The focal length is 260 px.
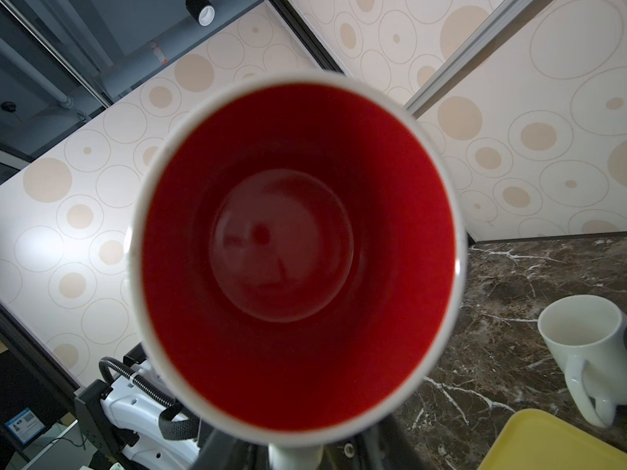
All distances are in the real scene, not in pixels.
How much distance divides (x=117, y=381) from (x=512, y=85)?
0.768 m

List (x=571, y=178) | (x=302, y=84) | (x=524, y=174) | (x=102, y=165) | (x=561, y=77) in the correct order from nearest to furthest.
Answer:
(x=302, y=84)
(x=561, y=77)
(x=571, y=178)
(x=524, y=174)
(x=102, y=165)

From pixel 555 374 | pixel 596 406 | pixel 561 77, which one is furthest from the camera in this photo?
pixel 561 77

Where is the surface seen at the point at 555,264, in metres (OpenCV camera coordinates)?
(0.481, 0.055, 0.534)

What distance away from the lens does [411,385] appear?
63 mm

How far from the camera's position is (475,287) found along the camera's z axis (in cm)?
64.8

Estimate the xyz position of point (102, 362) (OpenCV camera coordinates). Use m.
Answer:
(-0.281, 0.159, 0.343)

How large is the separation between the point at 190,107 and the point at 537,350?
0.911m

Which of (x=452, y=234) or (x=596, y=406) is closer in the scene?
(x=452, y=234)

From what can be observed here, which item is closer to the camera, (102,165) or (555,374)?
(555,374)

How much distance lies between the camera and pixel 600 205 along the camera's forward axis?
1.691ft

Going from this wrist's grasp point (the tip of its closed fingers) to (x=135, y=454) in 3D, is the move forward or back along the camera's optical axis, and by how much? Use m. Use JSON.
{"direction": "forward", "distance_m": 0.238}

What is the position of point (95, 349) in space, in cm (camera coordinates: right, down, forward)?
(-53.1, 26.1, 62.9)

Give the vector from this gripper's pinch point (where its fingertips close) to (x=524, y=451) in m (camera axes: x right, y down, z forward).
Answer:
(0.273, 0.209, 0.249)

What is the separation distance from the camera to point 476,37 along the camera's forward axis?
1.506 feet

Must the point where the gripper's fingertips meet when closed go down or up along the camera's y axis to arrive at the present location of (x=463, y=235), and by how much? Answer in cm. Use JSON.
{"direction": "up", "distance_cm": 4.9}

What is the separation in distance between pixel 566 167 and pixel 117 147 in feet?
3.329

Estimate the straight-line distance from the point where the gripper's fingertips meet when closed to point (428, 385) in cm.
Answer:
54.2

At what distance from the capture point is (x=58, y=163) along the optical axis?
0.636 meters

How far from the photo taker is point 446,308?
0.068m

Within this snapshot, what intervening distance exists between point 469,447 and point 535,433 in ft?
0.297

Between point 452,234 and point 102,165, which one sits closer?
point 452,234

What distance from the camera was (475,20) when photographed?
0.475 m

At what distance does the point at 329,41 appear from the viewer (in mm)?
770

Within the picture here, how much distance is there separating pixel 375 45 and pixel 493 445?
77.8cm

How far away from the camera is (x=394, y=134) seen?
0.072 meters

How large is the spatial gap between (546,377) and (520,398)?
4.7 cm
